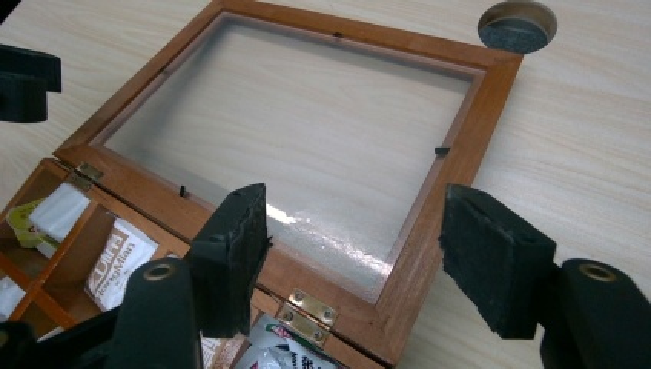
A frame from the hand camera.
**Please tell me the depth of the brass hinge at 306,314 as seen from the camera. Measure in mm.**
149

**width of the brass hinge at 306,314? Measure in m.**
0.022

